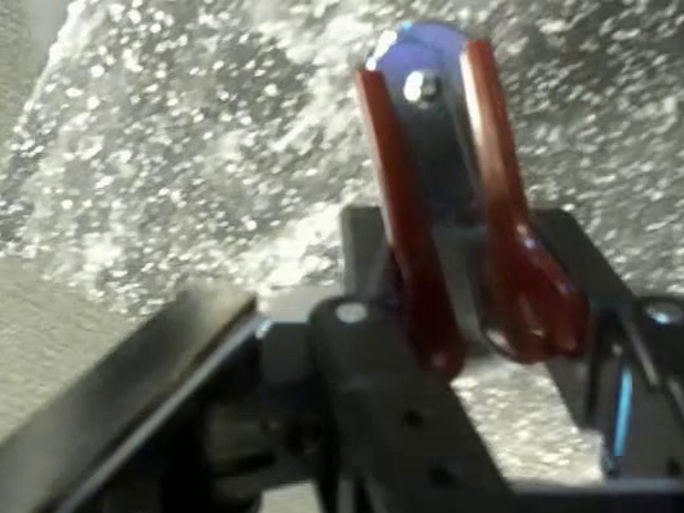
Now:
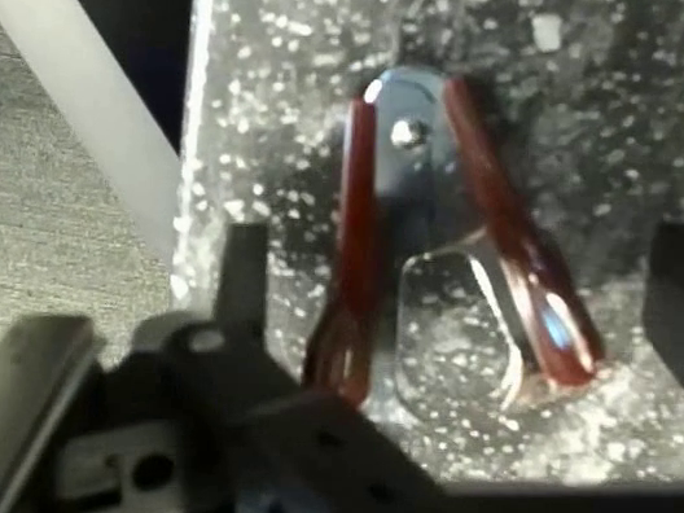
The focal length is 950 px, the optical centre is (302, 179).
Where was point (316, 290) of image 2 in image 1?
[151, 87]
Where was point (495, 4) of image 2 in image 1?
out of view
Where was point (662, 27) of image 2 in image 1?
out of view
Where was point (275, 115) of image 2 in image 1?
out of view
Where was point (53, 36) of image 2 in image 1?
out of view
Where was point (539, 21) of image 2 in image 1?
out of view
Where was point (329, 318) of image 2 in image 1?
on the gripper
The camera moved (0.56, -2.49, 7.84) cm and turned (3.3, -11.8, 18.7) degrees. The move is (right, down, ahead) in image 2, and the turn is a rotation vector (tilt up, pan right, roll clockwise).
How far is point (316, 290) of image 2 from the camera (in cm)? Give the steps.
Same point in image 1: (151, 87)
Lens distortion: small
With the camera's turn undone = (151, 87) rotated by (-3.3, 11.8, -18.7) degrees = (332, 163)
Parallax in y = 163 − 290 = -127 px
Pixels from centre = 163 − 179 = -16 px
Depth = (focal length × move down − pixels from centre × move ahead) / parallax = (950 × (-2.49) − (-16) × 7.84) / (-127) = (-2365.5 − (-125.44)) / (-127) = -2240.06 / (-127) = 17.6 cm
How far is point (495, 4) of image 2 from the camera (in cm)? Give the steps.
Same point in image 1: out of view, so can't triangulate
Depth by eye ≈ 14.5 cm
